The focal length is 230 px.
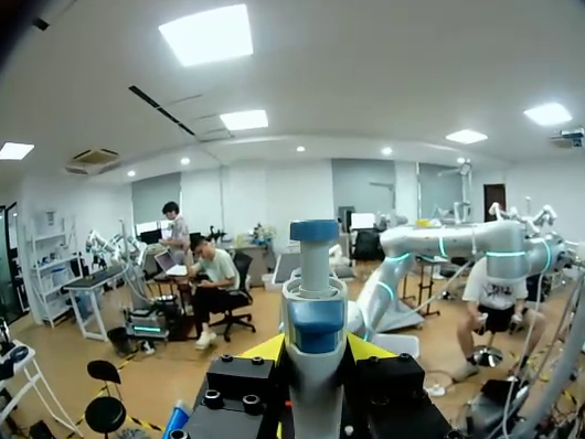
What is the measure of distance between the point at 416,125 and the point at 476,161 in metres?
2.629

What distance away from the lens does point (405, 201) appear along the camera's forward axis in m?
5.609

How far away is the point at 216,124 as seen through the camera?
3059 millimetres

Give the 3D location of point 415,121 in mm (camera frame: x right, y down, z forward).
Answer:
(1827, -1566, 3028)

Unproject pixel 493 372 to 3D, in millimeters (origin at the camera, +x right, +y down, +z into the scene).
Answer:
(1686, 1237, 1085)

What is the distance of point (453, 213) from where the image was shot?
16.102ft

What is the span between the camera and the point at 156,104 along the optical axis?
6.617 feet

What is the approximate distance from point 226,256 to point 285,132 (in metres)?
2.426

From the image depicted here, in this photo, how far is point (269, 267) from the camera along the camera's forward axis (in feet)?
14.033

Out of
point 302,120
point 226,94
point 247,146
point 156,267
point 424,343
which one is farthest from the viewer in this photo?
point 156,267

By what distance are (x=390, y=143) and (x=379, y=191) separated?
1.727 m

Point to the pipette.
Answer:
(314, 375)

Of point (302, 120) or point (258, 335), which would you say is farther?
point (302, 120)

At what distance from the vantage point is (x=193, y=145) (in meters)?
3.709

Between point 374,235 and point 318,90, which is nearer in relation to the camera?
point 318,90

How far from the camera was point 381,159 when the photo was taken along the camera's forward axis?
5557 mm

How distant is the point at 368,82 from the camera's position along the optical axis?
2.063m

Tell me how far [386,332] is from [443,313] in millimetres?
957
